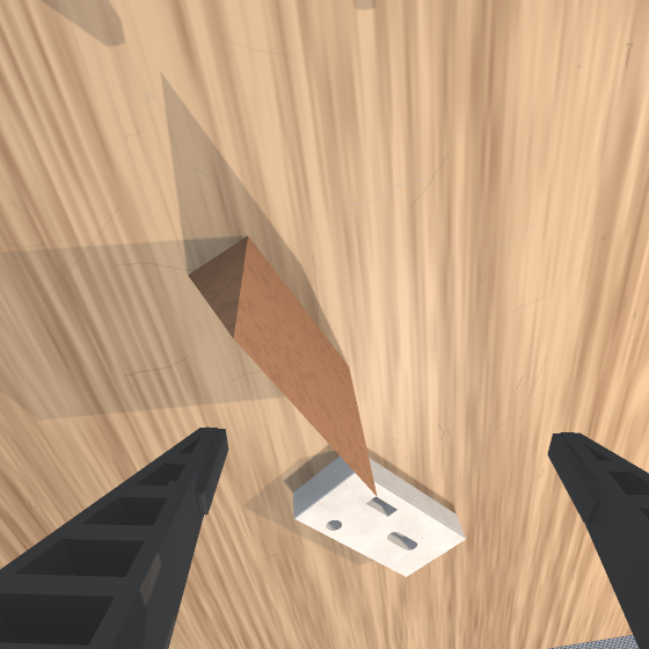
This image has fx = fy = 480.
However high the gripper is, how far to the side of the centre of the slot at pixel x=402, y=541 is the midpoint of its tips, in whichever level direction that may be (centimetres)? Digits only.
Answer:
19
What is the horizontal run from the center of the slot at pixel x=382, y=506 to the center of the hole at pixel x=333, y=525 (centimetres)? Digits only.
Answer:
3
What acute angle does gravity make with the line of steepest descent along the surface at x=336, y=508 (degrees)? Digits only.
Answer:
90
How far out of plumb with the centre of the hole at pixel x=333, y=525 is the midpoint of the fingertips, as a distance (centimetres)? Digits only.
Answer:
17
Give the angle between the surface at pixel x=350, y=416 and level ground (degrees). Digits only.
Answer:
90
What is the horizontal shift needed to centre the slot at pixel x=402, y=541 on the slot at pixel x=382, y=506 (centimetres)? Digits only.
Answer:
4
